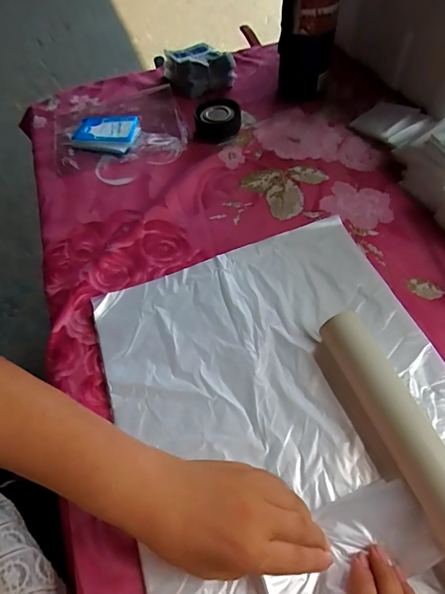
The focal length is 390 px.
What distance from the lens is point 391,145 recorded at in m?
0.512

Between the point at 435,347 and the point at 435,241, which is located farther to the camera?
the point at 435,241

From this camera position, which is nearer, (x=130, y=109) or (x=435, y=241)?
(x=435, y=241)

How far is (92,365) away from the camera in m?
0.385

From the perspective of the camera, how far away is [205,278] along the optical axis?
0.425 meters

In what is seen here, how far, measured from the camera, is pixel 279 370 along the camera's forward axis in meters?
0.364

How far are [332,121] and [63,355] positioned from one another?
19.20 inches

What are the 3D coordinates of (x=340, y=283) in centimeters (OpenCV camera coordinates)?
(12.8, -1.5, 41.5)

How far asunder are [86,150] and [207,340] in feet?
1.203

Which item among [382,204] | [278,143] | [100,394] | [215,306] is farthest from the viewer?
[278,143]

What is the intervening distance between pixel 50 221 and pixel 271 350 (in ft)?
1.086

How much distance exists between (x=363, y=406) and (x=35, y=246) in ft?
3.942

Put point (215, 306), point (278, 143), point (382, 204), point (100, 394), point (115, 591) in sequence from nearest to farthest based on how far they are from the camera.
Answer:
point (115, 591) < point (100, 394) < point (215, 306) < point (382, 204) < point (278, 143)

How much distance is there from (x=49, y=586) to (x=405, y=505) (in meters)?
0.291

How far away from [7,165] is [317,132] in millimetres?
1181

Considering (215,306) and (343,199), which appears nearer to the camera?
(215,306)

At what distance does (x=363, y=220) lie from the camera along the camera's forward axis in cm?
46.5

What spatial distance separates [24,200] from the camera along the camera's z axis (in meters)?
1.312

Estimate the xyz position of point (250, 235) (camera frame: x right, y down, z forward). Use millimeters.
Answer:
(33, -74, 458)

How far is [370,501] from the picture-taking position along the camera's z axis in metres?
0.298

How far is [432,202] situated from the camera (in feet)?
1.500

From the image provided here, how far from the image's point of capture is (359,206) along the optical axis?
0.478 m

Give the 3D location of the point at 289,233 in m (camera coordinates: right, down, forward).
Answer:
(0.080, -0.076, 0.458)
